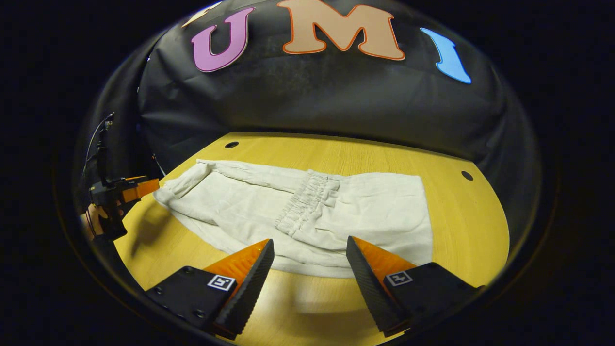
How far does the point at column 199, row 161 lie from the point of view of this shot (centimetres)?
41.5 cm
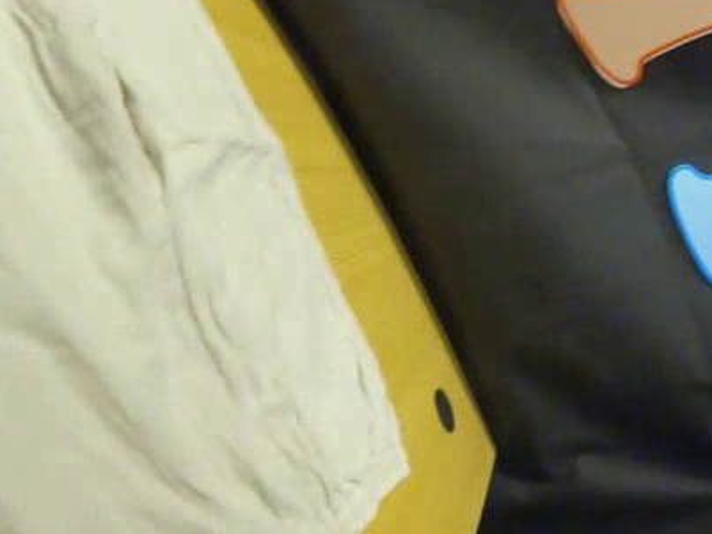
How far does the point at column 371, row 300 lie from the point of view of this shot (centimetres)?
58.5 cm
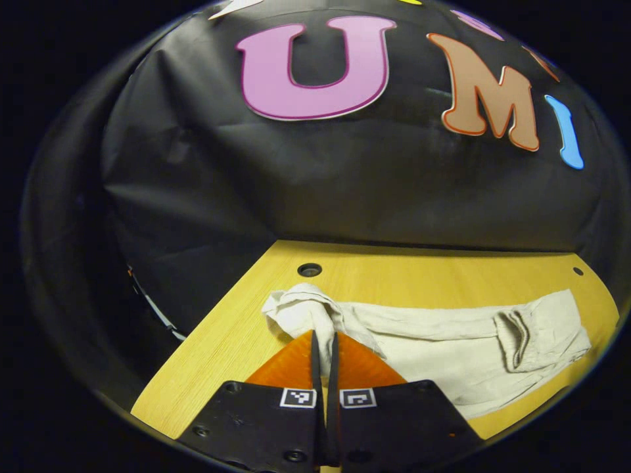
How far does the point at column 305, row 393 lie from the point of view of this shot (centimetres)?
6.3 cm
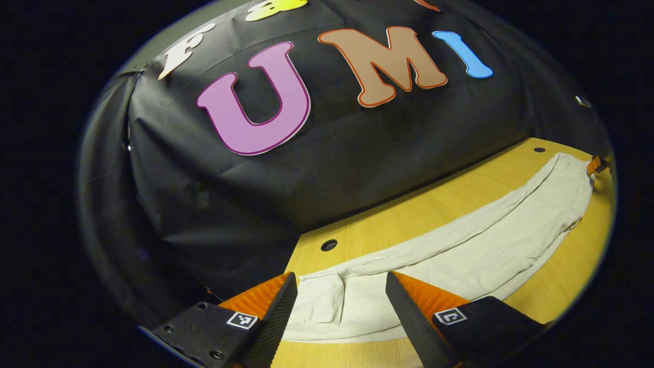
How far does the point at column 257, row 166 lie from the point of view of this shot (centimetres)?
45.1 cm
